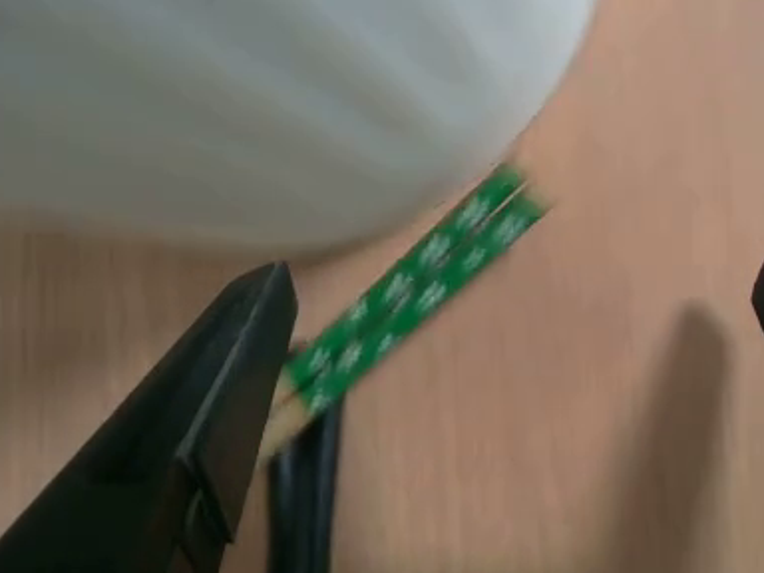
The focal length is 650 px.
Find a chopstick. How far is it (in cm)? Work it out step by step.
Position in the image: (412, 295)
Edge pixels: (366, 290), (407, 336)
Span in the image = √((407 − 366)² + (336 − 290)²) = 62 px
Actual span ≈ 1.5 cm
Depth = focal length × actual span ÷ span in the image = 650 × 1.5 ÷ 62 = 15.7 cm
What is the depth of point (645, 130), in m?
0.149
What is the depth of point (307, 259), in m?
0.164
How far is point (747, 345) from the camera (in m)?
0.147
